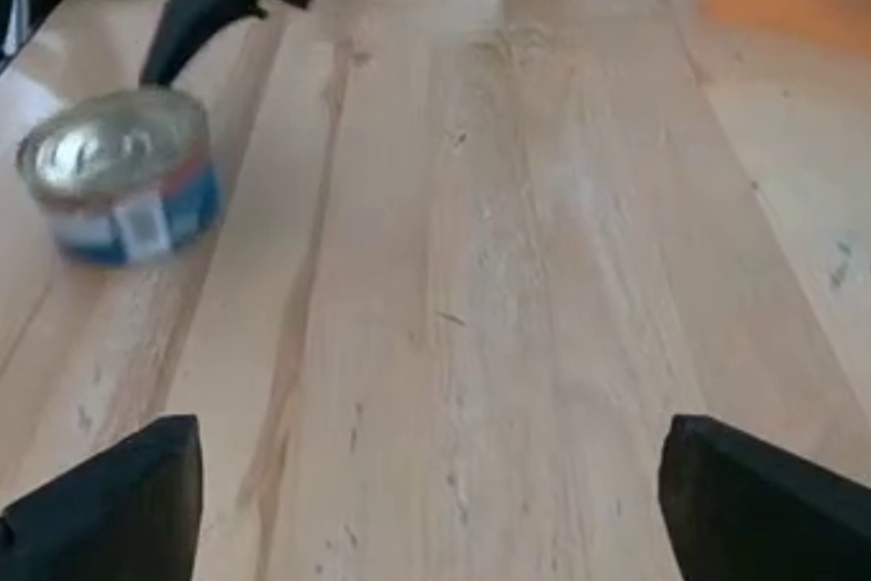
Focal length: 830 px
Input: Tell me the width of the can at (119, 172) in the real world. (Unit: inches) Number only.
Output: 3.0
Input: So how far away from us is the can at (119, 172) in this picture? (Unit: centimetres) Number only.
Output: 35.1
